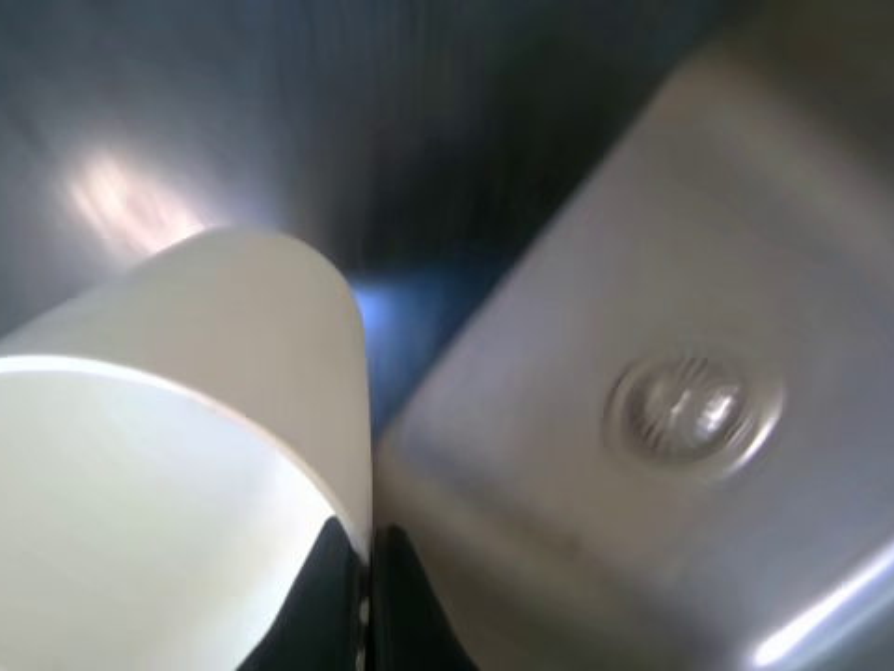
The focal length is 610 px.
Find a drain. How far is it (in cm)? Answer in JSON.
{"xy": [690, 412], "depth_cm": 24.0}
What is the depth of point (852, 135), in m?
0.204
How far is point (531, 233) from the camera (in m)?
0.221
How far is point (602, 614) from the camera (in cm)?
27.6
